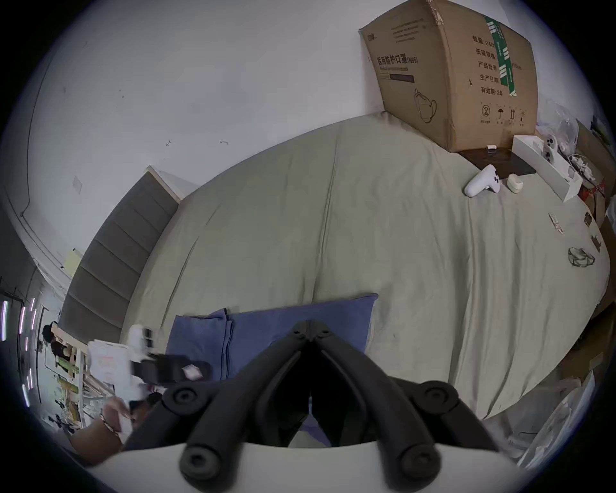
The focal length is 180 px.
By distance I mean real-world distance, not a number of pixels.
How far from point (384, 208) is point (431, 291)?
20.1 centimetres

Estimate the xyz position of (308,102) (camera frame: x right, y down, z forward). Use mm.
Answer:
(1, -764, 767)

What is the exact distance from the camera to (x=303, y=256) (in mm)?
366

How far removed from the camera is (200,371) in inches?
7.65

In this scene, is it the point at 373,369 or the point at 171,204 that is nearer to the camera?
the point at 373,369

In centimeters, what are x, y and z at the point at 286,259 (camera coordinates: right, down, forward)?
(-4.6, 2.6, 37.9)

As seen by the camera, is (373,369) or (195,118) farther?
(195,118)

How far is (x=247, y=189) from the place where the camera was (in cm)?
67.5

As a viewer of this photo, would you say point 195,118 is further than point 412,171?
Yes

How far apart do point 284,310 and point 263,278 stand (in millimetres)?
95

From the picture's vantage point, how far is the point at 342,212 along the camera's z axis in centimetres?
40.0

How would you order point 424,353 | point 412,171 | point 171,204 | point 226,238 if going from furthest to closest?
point 171,204, point 226,238, point 412,171, point 424,353

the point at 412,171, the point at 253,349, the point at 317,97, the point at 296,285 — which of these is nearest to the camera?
the point at 253,349

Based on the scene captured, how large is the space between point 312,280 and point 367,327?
0.420ft

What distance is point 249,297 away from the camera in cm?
35.4

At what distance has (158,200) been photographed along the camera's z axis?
95.8 centimetres

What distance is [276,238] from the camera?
429 mm

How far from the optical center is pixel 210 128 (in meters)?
0.823

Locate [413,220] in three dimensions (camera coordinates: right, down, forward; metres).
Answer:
(0.206, -0.050, 0.315)

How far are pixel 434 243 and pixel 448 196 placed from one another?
0.464 feet

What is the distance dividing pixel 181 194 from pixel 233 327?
4.261 ft

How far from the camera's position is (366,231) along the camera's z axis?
344mm

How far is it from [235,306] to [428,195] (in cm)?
48.4
